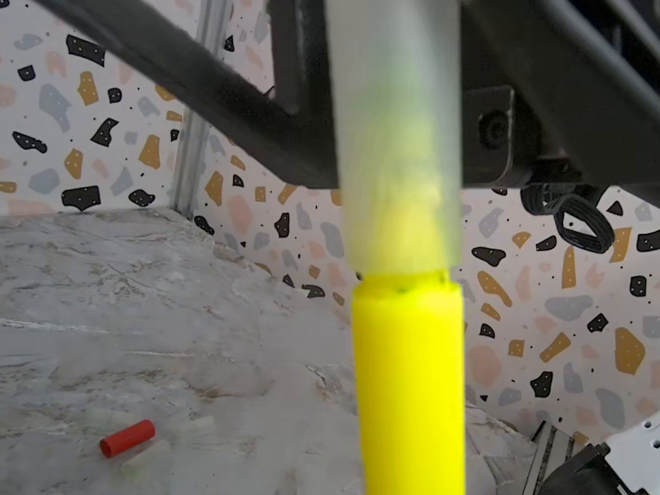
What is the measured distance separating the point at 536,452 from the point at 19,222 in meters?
0.73

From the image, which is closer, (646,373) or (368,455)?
(368,455)

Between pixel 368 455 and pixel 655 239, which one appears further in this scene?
pixel 655 239

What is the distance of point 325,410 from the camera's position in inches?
21.05

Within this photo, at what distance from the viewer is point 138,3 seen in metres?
0.10

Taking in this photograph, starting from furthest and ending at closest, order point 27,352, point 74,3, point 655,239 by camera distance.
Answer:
point 655,239, point 27,352, point 74,3

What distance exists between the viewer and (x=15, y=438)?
1.334 ft

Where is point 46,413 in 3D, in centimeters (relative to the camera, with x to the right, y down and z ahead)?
(-22.9, 13.3, 43.7)

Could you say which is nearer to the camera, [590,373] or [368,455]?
[368,455]

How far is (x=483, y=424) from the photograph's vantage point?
59.5 centimetres

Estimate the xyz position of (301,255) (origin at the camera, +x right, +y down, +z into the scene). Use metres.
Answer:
(-0.040, 0.019, 0.855)

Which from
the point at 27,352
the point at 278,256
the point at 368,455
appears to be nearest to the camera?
the point at 368,455

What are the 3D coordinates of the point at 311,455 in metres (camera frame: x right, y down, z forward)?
(-0.016, 0.196, 0.466)

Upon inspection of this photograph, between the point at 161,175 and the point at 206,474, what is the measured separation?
607 mm

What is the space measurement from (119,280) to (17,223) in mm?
152

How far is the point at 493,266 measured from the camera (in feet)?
2.21

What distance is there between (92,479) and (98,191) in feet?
1.76

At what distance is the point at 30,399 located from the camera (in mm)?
446

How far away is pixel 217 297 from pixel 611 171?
0.65 meters

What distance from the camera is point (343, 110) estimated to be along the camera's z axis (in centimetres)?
5.7

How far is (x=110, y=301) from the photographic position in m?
0.61

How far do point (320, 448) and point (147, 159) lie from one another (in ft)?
1.93

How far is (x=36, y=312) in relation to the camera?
0.55 meters
